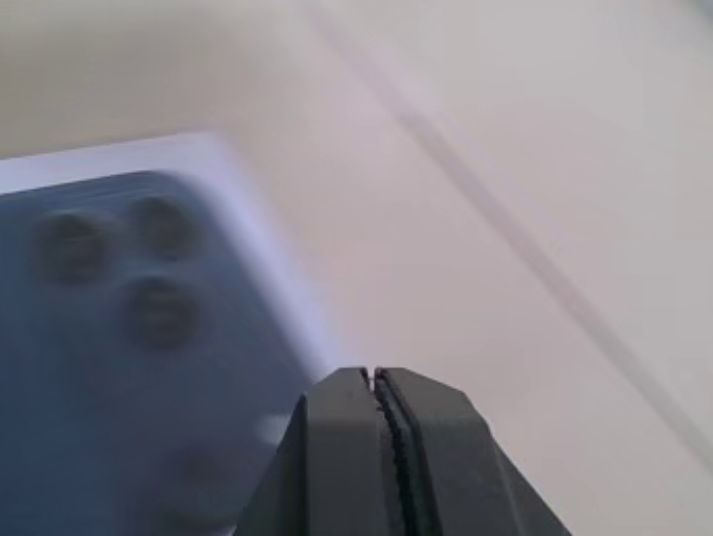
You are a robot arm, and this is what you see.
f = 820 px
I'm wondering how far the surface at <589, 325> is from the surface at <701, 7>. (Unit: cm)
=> 23.9 cm
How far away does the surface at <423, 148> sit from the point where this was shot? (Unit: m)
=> 0.281 m
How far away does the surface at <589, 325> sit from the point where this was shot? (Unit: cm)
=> 25.6 cm
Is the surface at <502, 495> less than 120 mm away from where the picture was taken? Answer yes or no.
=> Yes
